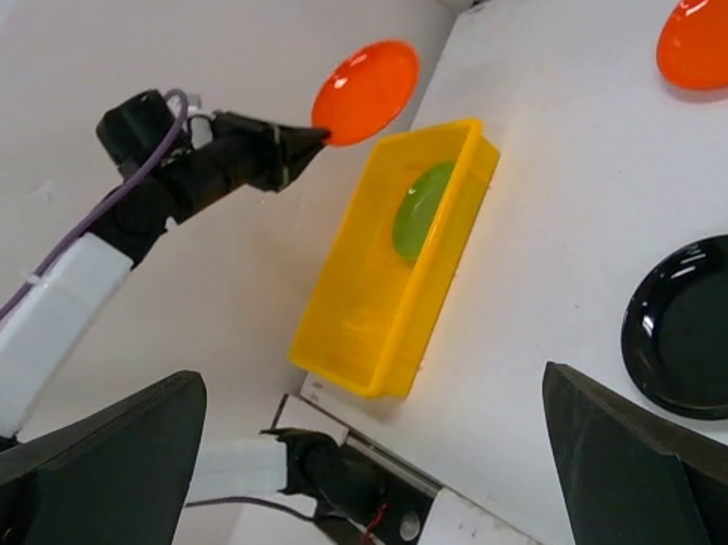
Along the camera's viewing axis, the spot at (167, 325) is 0.86 m out.
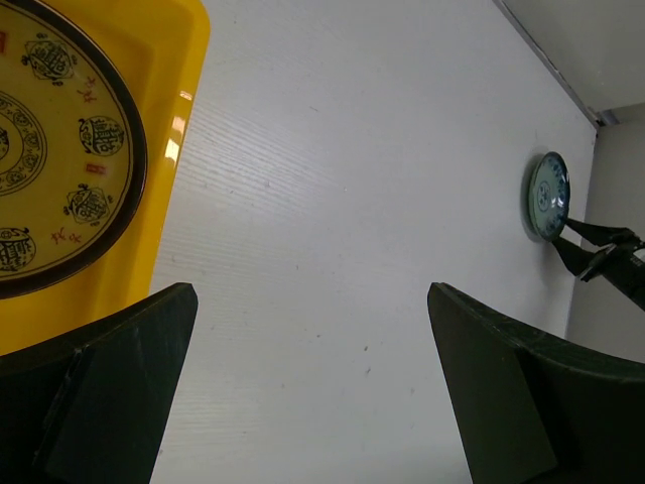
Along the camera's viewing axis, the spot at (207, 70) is 0.30 m out.
